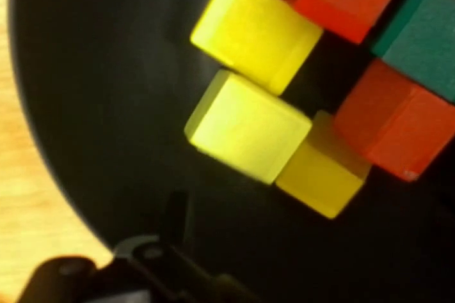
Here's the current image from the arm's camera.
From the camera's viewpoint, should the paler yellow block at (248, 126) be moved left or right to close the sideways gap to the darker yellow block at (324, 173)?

right

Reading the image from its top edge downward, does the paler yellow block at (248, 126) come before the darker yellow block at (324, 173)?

yes

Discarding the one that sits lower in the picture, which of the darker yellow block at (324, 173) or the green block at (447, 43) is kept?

the green block

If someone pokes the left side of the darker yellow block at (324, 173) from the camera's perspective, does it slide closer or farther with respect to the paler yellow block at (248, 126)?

farther

